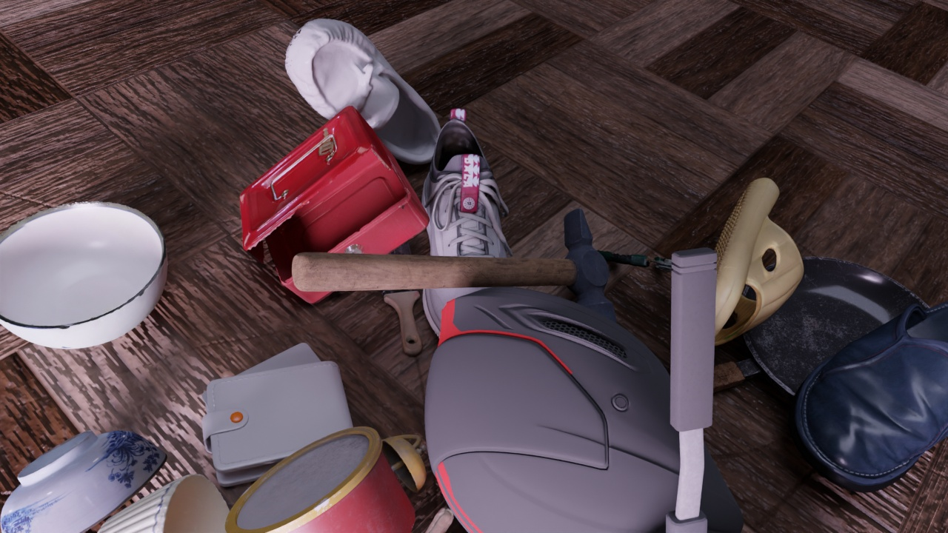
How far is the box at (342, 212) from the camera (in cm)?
67.7
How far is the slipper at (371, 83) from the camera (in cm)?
74.4
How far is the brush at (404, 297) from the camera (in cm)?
69.3
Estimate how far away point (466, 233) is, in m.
0.638
